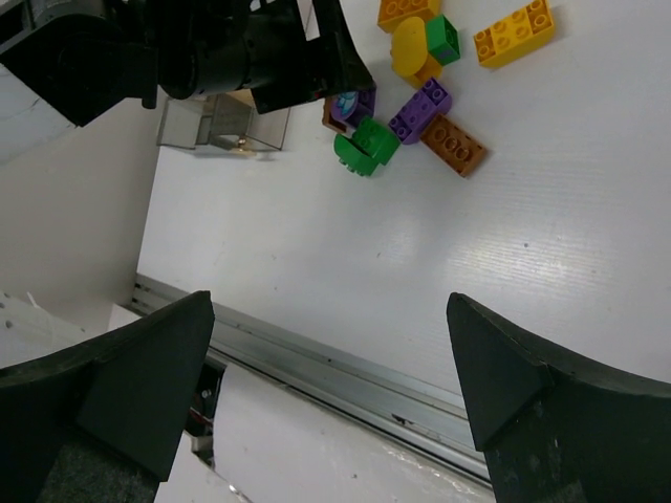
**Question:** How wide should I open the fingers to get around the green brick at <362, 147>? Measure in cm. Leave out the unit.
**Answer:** 5.9

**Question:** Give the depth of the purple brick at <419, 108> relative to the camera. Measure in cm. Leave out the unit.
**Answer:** 39.5

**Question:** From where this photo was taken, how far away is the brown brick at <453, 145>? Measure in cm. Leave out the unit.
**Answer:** 38.1

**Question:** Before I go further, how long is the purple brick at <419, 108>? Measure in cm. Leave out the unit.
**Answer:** 6.1

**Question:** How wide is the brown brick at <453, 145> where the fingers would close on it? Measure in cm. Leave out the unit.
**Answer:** 3.2

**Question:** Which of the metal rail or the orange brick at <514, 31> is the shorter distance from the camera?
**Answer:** orange brick

